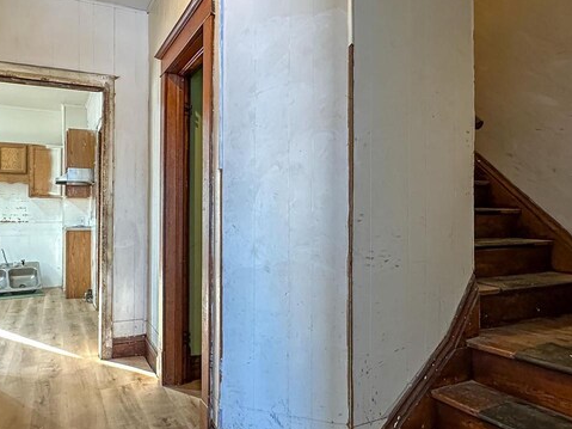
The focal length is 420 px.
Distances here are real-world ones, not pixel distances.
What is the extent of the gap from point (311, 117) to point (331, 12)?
15.8 inches

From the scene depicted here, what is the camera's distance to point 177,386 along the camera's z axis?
8.65 feet

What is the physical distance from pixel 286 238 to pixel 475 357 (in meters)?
0.97

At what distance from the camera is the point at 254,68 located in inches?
68.8

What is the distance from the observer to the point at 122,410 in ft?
7.44

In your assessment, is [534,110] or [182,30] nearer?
[182,30]

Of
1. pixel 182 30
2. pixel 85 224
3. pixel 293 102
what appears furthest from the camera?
pixel 85 224

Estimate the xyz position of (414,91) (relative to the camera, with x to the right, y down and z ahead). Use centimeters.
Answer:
(52, -50, 176)

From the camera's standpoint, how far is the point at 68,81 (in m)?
2.94

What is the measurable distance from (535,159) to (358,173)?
1.72m

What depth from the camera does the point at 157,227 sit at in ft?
9.53

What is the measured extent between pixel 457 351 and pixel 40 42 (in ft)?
10.5

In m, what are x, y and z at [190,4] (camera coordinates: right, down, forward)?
(-0.49, -1.08, 2.11)

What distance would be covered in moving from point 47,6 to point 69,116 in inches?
123

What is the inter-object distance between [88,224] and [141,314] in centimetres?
313

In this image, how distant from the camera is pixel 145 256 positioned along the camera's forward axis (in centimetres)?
317

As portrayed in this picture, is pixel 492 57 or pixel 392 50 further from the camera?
pixel 492 57

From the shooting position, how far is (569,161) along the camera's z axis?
258cm

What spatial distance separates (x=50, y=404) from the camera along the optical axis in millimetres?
2285

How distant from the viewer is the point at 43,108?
583cm

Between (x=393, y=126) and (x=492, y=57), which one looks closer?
(x=393, y=126)

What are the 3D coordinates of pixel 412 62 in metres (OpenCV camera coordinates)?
(0.51, -0.62, 1.75)

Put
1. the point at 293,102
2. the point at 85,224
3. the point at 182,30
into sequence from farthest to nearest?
1. the point at 85,224
2. the point at 182,30
3. the point at 293,102
